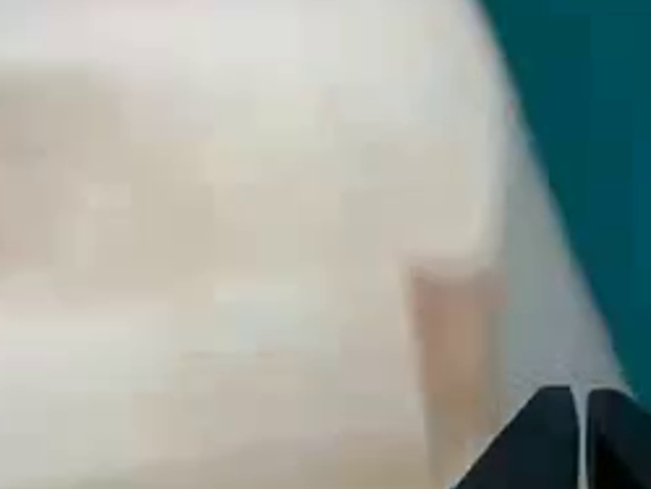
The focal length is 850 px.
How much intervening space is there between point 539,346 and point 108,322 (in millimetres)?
87

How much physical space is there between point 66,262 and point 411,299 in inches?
2.68

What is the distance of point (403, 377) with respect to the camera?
6.91 inches

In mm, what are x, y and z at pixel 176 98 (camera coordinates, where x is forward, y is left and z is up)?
(179, 28, 29)

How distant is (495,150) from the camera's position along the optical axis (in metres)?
0.17

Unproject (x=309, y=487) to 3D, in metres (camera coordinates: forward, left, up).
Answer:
(0.176, 0.003, -0.050)

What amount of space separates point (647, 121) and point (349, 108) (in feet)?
0.20

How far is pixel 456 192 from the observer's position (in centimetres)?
17.6

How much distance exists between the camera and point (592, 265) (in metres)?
0.17

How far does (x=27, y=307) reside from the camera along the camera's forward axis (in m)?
0.18

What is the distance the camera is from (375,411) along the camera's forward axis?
6.91 inches

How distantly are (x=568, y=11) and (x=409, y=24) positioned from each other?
34 millimetres

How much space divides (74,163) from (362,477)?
0.277 ft

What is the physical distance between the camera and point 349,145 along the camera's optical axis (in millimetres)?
177

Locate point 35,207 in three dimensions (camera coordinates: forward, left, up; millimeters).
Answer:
(182, 55, 7)

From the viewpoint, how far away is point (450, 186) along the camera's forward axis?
176mm

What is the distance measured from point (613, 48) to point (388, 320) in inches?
2.93

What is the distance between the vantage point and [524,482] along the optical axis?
0.07 metres
